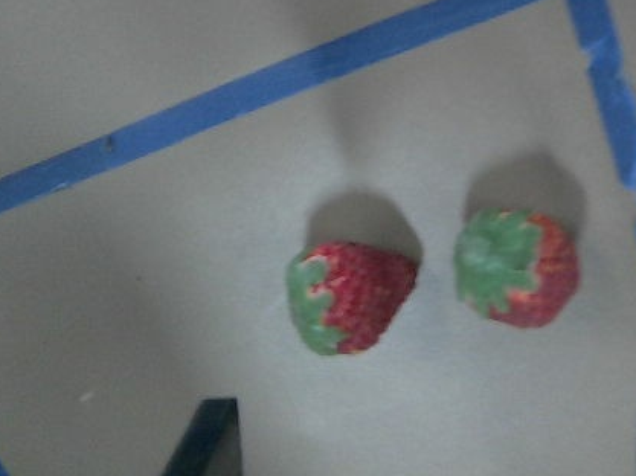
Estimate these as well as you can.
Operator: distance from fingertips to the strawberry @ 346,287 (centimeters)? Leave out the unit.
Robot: 4.0
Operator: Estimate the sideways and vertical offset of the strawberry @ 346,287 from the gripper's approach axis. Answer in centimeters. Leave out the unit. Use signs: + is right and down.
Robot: (-2.1, -2.3)
